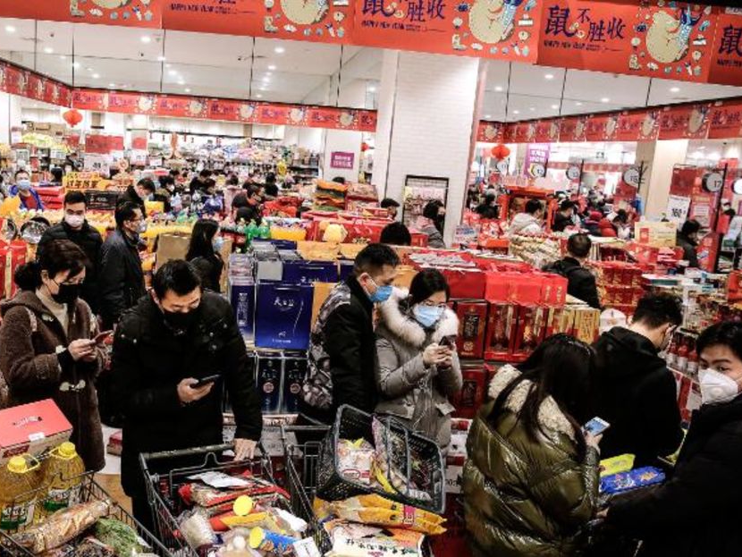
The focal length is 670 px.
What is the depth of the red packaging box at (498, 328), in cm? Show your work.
Edge pixels: (503, 303), (498, 361)
Physical span: about 39.3 cm
Span in pixels = sqrt((503 - 498)^2 + (361 - 303)^2) = 58 px
Distance = focal length * physical span / span in pixels = 670 * 39.3 / 58 = 454.0 cm
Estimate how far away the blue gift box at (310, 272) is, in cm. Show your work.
Edge pixels: (282, 272), (338, 272)
Physical span: about 39.0 cm
Span in pixels = 338 - 282 = 56 px
Distance = focal length * physical span / span in pixels = 670 * 39.0 / 56 = 466.6 cm
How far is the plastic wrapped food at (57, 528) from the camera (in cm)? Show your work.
Edge pixels: (25, 547), (111, 501)
Physical span: about 30.7 cm
Span in pixels = sqrt((111 - 25)^2 + (547 - 501)^2) = 98 px
Distance = focal length * physical span / span in pixels = 670 * 30.7 / 98 = 209.9 cm
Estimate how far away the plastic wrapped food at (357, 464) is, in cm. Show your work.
Edge pixels: (360, 438), (360, 484)
Physical span: about 16.7 cm
Span in pixels = 484 - 438 = 46 px
Distance = focal length * physical span / span in pixels = 670 * 16.7 / 46 = 243.2 cm
